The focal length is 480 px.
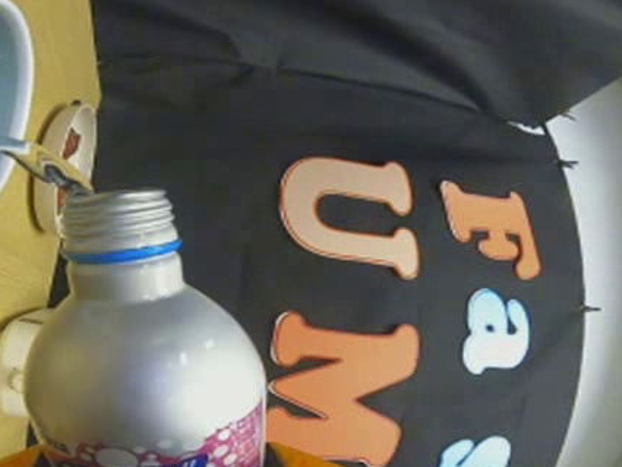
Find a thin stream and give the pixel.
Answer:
[27, 158]

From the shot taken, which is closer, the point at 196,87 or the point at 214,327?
the point at 214,327

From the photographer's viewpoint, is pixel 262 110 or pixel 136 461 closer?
pixel 136 461

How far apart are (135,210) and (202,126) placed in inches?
33.55

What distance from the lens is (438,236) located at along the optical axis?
0.99 meters

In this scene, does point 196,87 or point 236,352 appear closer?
point 236,352

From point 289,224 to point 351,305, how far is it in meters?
0.21

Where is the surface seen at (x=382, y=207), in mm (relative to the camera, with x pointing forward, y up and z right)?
(967, 62, 148)

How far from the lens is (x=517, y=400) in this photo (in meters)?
0.94

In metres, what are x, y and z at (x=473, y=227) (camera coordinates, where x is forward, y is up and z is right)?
(1.024, 0.023, 0.365)

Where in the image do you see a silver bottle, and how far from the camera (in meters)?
(144, 368), 0.096 meters

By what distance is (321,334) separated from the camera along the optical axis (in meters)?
0.85

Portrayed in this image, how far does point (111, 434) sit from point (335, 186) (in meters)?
0.88

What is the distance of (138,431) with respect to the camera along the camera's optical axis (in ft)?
0.30

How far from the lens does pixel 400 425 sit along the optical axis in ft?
2.78

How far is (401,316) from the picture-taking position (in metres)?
0.91

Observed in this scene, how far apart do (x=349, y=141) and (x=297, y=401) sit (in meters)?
0.59

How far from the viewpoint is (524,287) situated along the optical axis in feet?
3.37

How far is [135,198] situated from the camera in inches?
4.05
